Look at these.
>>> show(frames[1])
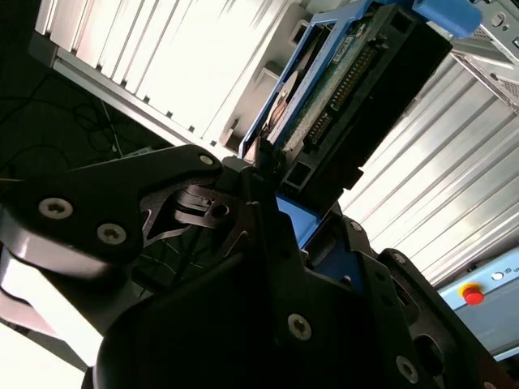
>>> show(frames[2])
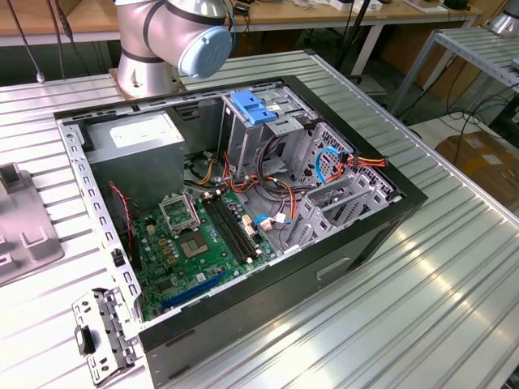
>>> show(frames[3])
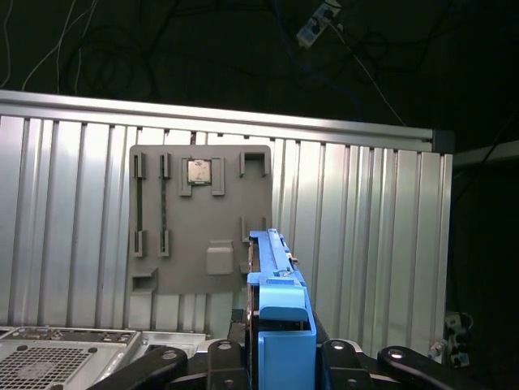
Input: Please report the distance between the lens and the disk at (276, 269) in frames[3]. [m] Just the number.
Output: 0.146
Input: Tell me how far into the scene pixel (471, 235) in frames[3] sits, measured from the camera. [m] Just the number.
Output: 1.403
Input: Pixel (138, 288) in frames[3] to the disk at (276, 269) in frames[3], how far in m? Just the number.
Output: 0.355
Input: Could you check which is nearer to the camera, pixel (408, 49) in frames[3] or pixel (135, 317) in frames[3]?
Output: pixel (135, 317) in frames[3]
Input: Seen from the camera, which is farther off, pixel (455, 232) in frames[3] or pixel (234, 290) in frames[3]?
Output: pixel (455, 232) in frames[3]
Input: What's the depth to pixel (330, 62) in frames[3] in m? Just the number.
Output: 1.387
